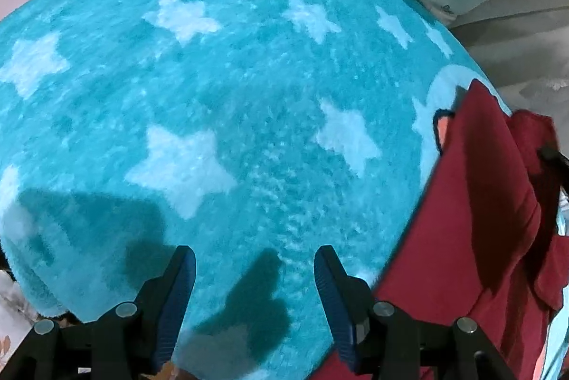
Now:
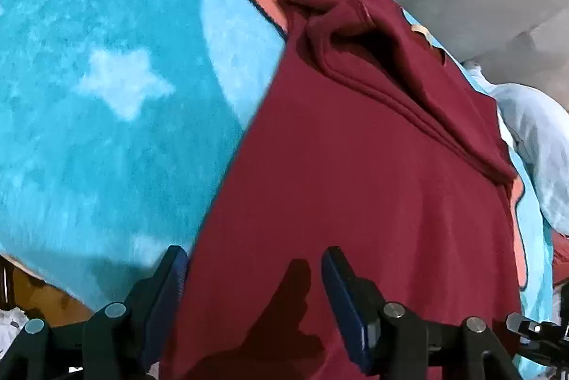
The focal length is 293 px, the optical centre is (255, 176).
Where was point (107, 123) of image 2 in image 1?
hidden
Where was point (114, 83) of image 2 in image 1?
hidden
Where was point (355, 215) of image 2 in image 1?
hidden
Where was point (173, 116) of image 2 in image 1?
hidden
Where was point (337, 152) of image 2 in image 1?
hidden
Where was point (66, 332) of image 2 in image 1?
on the gripper
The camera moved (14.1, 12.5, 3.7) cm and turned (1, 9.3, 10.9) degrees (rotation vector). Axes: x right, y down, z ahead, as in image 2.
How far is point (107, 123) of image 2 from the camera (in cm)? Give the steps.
Same point in image 1: hidden, so can't triangulate
Depth by eye: about 13.2 cm
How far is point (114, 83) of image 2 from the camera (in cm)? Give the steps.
Same point in image 1: hidden, so can't triangulate
Depth by eye: about 14.1 cm
